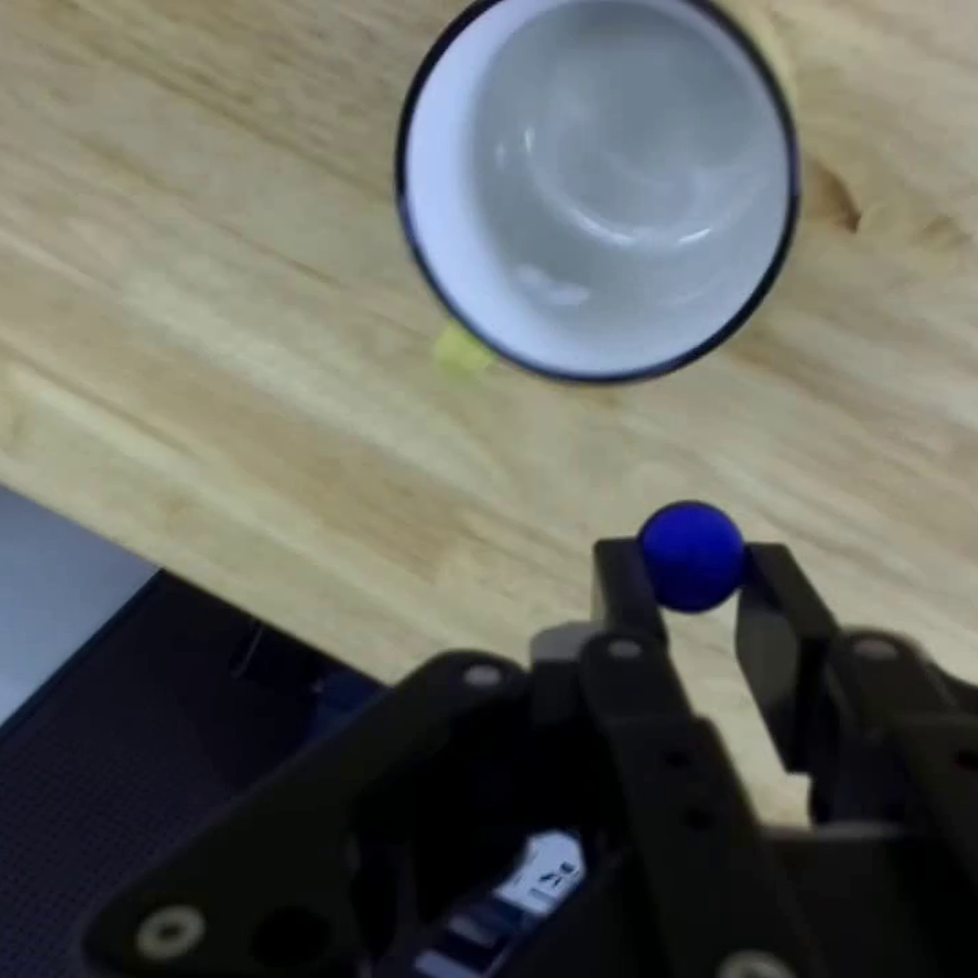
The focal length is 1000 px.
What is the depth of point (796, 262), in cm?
31.4
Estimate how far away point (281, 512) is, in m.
0.436
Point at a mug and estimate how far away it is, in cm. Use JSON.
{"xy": [602, 192], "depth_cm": 31.4}
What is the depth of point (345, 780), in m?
0.101
